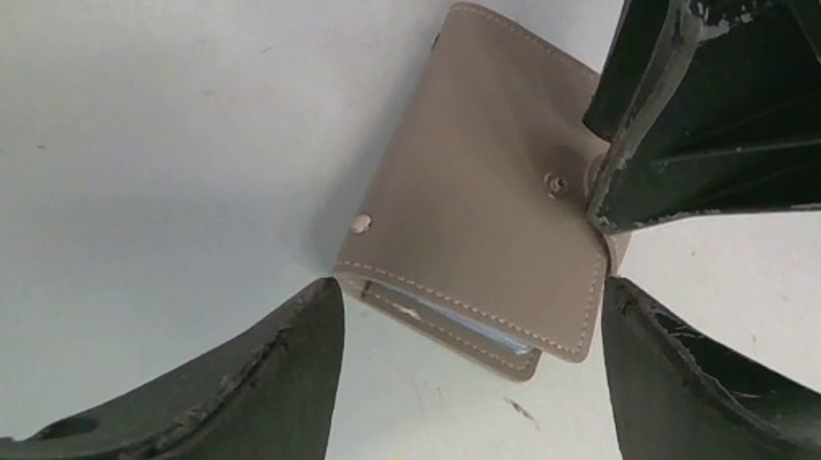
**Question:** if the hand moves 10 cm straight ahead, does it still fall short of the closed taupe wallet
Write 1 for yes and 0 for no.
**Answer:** 0

